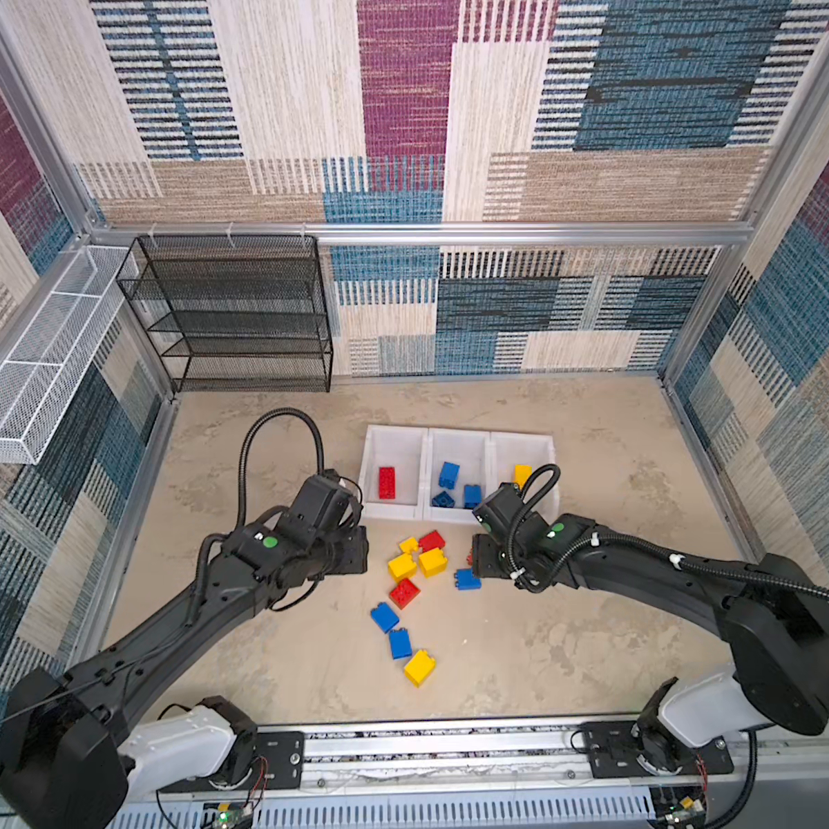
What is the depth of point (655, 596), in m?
0.538
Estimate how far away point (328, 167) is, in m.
0.878
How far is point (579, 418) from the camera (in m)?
1.149
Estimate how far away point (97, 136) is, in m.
0.834
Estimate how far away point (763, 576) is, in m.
0.486
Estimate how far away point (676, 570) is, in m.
0.514
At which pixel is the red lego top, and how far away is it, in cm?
(433, 541), 95.7 cm
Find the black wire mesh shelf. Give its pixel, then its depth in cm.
(217, 313), 111.3 cm
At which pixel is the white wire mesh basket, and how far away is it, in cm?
(16, 420), 71.2 cm
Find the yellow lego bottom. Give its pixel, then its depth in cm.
(421, 666), 81.0 cm
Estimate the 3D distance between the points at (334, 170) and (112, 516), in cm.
77.4
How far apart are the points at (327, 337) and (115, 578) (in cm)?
62.8
